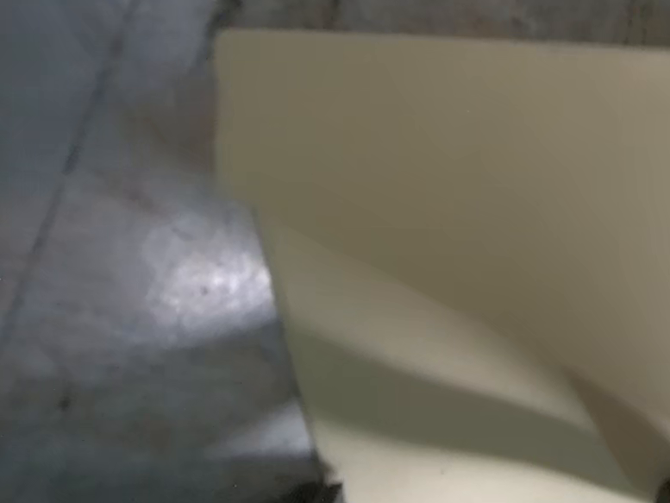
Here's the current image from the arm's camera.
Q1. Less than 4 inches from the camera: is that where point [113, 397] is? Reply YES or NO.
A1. YES.

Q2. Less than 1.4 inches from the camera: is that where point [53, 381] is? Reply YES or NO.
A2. NO.

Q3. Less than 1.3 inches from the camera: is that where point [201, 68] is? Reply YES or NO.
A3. NO.

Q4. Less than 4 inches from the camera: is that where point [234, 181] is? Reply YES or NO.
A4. YES.

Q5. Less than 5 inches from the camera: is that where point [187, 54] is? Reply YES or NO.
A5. YES.

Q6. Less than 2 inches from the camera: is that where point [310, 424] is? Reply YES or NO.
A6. NO.

